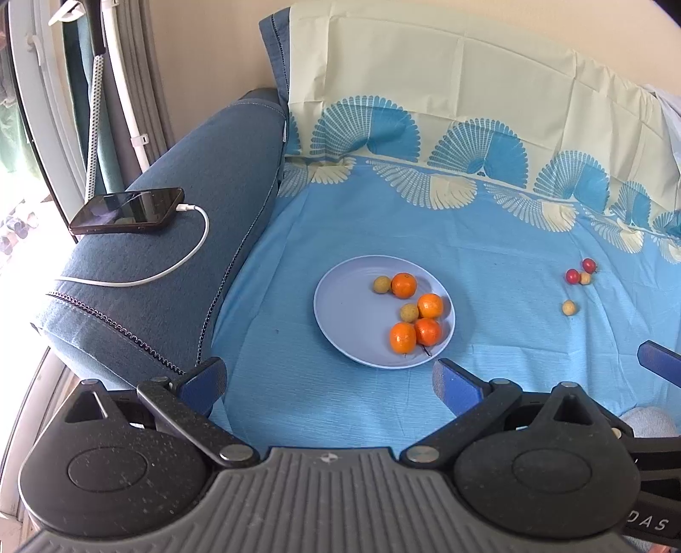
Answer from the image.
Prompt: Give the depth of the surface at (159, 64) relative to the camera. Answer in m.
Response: 0.708m.

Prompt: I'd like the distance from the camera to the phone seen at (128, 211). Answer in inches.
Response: 12.3in.

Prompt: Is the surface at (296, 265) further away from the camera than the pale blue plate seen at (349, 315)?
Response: Yes.

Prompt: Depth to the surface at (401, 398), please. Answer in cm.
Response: 35.0cm.

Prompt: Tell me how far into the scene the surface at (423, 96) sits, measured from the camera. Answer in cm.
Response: 59.0cm.

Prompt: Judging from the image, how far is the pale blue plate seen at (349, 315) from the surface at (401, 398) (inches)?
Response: 5.2in.

